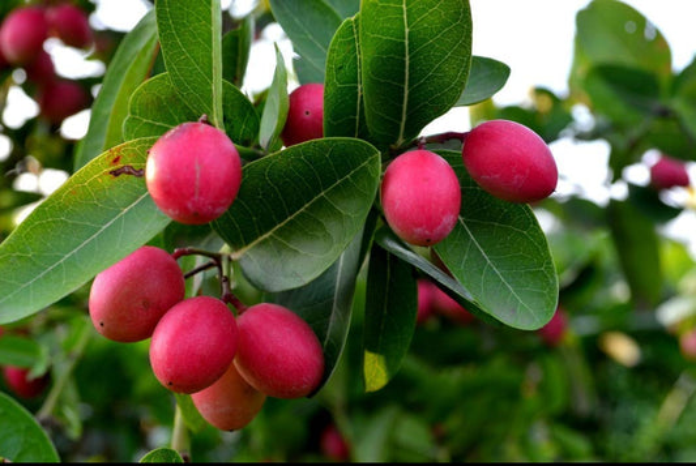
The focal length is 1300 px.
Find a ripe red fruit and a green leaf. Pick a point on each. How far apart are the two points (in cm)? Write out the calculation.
Ripe red fruit: at (193, 172), depth ≈ 24.9 cm
Green leaf: at (498, 260), depth ≈ 28.5 cm
Offset across the image ≈ 6.5 cm
Depth offset = 28.5 - 24.9 = 3.6 cm
Total distance = √(offset across the image² + depth offset²) = √(6.5² + 3.6²) = 7.4 cm
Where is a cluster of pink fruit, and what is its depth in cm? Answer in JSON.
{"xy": [206, 340], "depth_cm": 26.5}
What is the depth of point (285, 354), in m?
0.28
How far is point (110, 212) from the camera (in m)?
0.27
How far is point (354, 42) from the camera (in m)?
0.28
